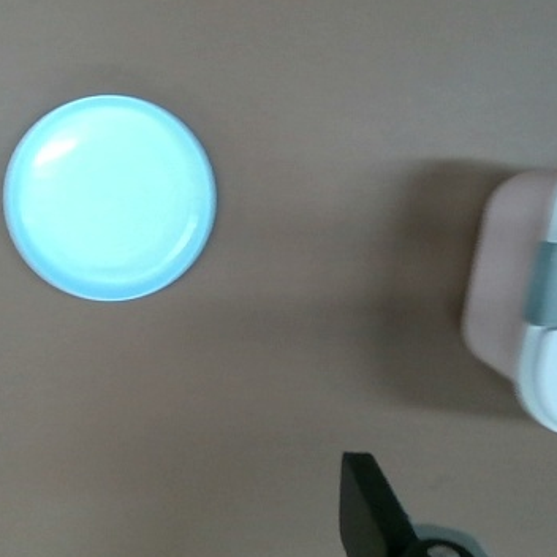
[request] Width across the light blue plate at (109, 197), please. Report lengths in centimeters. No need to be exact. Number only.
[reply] 19
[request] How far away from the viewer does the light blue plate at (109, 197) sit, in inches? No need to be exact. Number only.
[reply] 22
